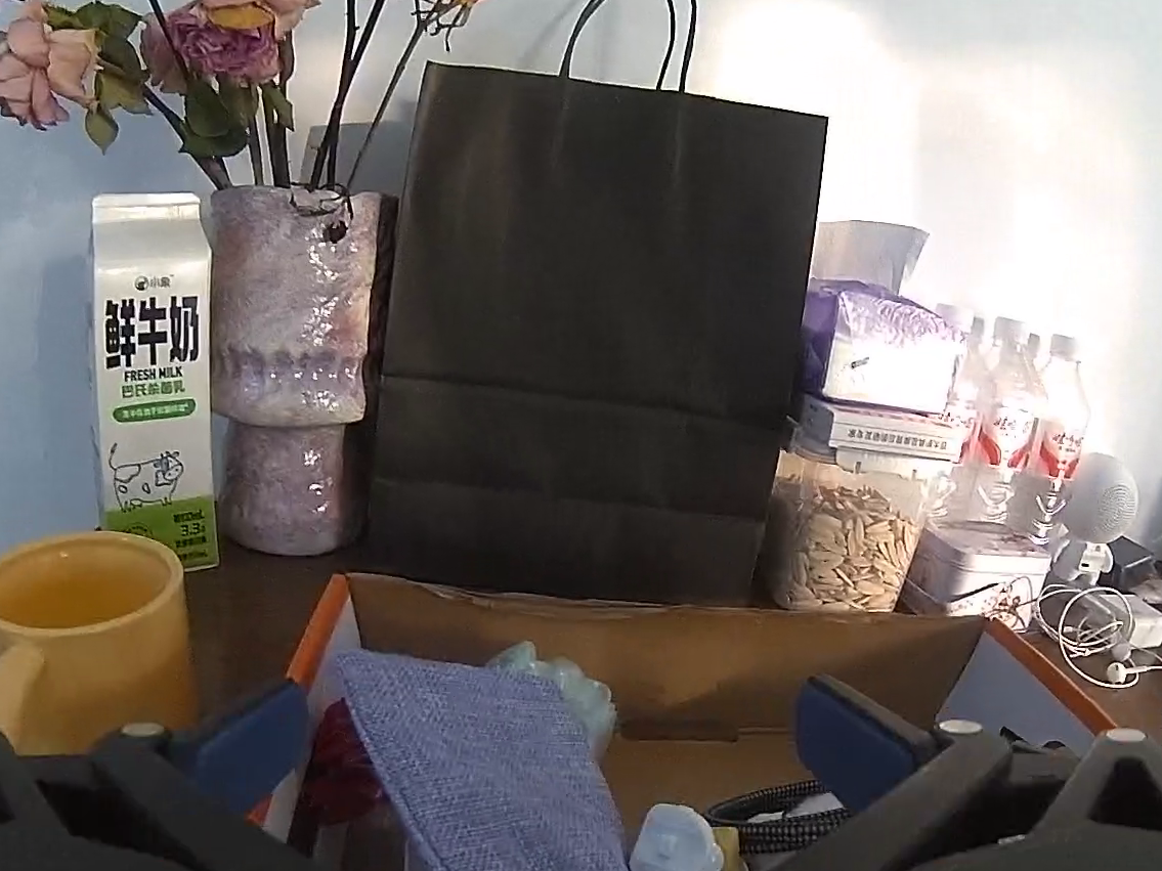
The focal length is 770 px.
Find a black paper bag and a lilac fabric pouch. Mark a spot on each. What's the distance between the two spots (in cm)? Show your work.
Black paper bag: pixel (594, 324), depth ~ 46.1 cm
Lilac fabric pouch: pixel (491, 785), depth ~ 20.5 cm
Offset across the image ~ 19.1 cm
Depth offset = 46.1 - 20.5 = 25.6 cm
Total distance = sqrt(offset across the image**2 + depth offset**2) = sqrt(19.1**2 + 25.6**2) = 31.9 cm
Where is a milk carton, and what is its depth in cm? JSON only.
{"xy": [154, 381], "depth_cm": 40.4}
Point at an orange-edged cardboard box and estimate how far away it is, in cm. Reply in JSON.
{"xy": [660, 662], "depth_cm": 34.6}
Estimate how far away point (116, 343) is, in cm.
38.1
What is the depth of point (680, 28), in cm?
49.2
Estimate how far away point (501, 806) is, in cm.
19.9
